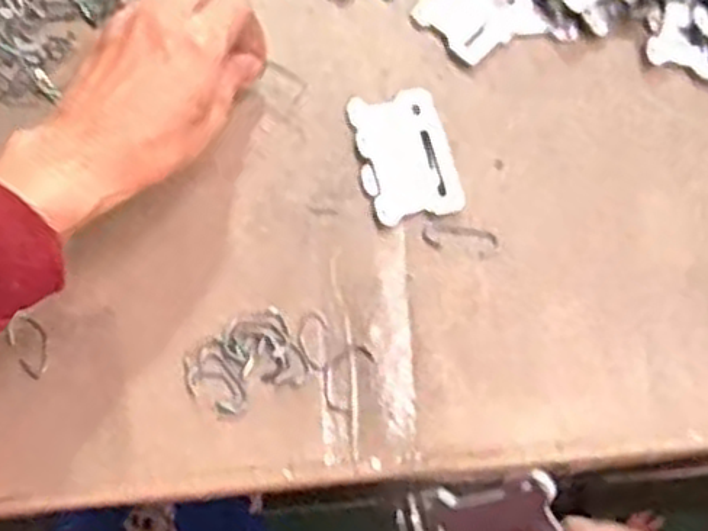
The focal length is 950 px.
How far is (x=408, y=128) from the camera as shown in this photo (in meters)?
0.488

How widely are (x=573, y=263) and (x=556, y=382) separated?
0.197 feet

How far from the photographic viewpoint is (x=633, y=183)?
48.8 centimetres

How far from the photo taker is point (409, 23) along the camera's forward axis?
20.00 inches

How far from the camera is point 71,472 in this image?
1.439 ft

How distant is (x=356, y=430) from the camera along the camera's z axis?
0.446 meters

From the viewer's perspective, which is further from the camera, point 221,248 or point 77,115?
point 221,248

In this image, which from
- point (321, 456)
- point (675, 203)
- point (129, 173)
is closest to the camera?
point (129, 173)

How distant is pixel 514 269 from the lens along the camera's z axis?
1.553 feet

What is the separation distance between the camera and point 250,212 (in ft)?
1.563

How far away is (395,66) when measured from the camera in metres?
0.502

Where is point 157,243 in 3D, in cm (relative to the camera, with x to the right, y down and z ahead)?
(-9.8, -1.1, 47.2)

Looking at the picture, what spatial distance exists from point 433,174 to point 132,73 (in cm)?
15.8

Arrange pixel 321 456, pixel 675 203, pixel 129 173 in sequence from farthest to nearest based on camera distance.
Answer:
1. pixel 675 203
2. pixel 321 456
3. pixel 129 173

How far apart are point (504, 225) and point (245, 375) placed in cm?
14.8

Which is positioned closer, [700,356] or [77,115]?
[77,115]

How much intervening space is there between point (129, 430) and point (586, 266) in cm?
23.6

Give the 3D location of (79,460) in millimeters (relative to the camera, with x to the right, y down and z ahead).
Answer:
(-128, 91, 440)

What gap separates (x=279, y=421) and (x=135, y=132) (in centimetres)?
14.9

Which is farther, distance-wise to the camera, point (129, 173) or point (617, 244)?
point (617, 244)

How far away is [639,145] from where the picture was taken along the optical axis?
0.494 meters

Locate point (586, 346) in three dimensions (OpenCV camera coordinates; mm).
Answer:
(112, 39, 466)

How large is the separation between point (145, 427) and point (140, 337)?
0.143 feet
